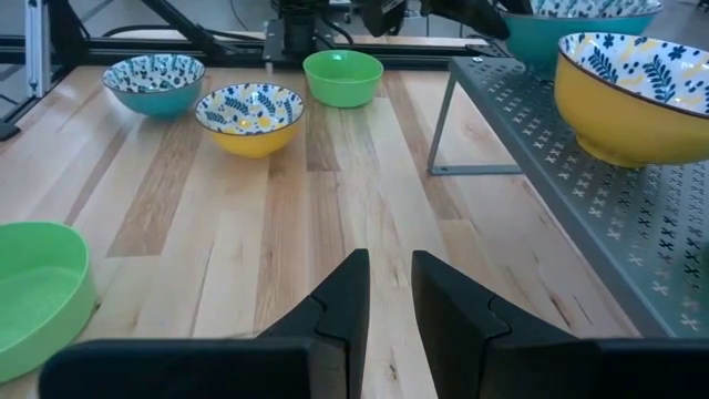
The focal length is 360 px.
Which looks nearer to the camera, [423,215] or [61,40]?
[423,215]

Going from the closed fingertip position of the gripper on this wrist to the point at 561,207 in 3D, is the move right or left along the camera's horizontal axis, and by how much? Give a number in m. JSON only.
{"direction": "right", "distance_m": 0.105}

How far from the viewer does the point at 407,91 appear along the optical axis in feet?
1.947

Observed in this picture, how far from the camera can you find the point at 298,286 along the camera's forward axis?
30.3 cm

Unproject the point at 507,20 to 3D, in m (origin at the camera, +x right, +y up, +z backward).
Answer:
(0.123, 0.148, -0.289)

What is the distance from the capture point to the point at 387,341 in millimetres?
273

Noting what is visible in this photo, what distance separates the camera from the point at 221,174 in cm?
40.3

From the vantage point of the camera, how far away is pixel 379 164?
437 mm

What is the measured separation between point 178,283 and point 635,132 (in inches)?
13.08

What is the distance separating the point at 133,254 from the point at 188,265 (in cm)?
5.2

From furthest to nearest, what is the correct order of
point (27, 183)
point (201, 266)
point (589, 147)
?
point (27, 183)
point (201, 266)
point (589, 147)

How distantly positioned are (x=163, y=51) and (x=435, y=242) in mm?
582

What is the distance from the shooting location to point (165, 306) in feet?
0.922

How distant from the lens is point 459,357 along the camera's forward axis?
0.070 m

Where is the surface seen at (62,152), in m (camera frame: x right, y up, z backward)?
(-0.339, 0.058, -0.411)

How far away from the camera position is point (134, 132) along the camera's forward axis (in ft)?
1.480

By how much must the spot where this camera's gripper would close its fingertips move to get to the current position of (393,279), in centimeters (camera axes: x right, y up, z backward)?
(2.2, -4.9, -20.5)

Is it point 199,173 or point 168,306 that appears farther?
point 199,173

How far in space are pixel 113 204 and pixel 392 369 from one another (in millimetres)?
310

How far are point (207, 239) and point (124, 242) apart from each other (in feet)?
0.241

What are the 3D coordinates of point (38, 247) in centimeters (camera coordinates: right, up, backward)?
(-25.3, -3.6, -28.4)

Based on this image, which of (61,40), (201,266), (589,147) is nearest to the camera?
(589,147)

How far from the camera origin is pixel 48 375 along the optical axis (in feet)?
0.119

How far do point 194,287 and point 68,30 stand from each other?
1.728 ft

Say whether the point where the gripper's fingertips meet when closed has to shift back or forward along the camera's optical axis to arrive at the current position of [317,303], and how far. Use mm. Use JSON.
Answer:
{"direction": "back", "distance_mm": 38}

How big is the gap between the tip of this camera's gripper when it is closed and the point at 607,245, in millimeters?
132
